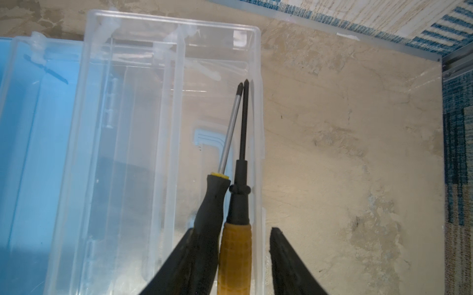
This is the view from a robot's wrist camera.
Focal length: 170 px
Q1. Relative to the gripper's current aim, how far over and up or down is the black-handled screwdriver at [209, 204] in inches? Digits only. Count left and down as positive.
A1. 0.6, -0.1

Q2. how far do I still have to push forward to be even with the black-handled screwdriver at [209, 204]
In inches, please. Digits only.
A2. 0.9

